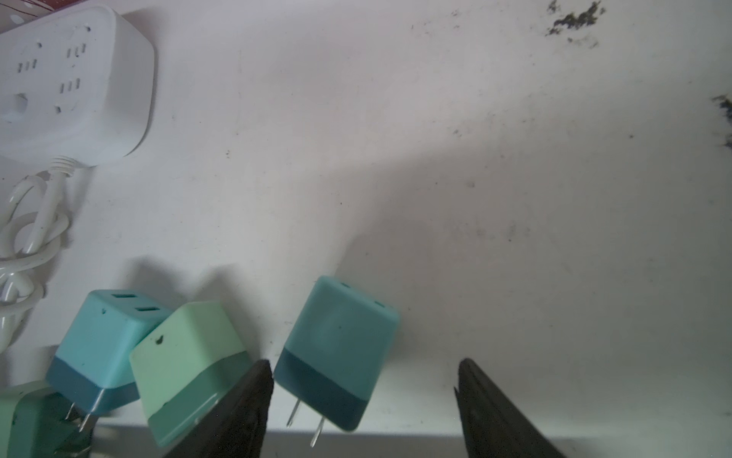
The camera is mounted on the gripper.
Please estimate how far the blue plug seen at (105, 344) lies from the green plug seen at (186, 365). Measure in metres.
They're about 0.051 metres apart.
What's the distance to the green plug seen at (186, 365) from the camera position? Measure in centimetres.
11.5 centimetres or so.
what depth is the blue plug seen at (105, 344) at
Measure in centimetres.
I'd say 12.8 centimetres.
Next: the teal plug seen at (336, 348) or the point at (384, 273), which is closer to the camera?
The teal plug seen at (336, 348).
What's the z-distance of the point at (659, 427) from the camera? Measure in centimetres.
I'd say 10.1 centimetres.
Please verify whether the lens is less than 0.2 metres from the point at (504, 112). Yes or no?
yes
